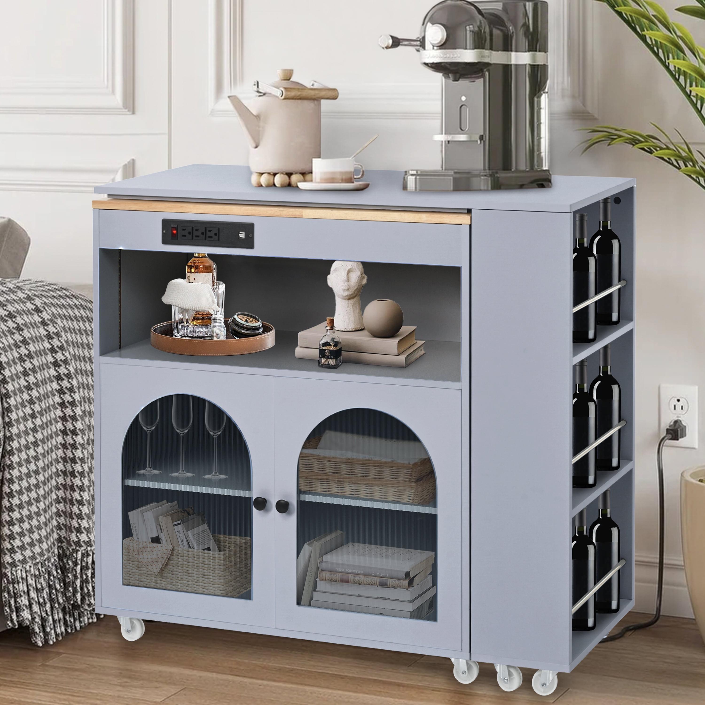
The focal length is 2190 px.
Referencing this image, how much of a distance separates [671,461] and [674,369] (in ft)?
0.63

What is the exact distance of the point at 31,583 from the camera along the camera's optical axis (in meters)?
4.01

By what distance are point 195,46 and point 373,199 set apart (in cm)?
129

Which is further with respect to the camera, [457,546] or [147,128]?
[147,128]

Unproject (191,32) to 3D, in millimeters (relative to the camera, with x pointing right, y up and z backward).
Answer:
(-349, 694, -4754)

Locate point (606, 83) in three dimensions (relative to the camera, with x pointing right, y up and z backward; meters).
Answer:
(0.50, 0.53, -4.28)

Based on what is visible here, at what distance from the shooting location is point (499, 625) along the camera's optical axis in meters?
3.62

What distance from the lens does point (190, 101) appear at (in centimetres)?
480

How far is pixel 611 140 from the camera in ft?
13.7

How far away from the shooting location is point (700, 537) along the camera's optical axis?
156 inches

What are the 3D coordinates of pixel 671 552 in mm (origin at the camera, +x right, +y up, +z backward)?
(654, -410, -4491)

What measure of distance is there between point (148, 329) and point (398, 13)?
2.77 feet

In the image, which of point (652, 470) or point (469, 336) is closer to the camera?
point (469, 336)

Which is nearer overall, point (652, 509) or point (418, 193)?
point (418, 193)

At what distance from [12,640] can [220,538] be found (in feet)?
1.71

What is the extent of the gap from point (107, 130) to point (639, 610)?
5.27ft

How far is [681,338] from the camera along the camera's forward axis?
4.35m

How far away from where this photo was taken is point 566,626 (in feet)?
11.6

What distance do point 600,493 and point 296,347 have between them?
2.06ft

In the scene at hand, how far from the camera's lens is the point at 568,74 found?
4.29 metres

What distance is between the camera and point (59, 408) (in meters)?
4.13
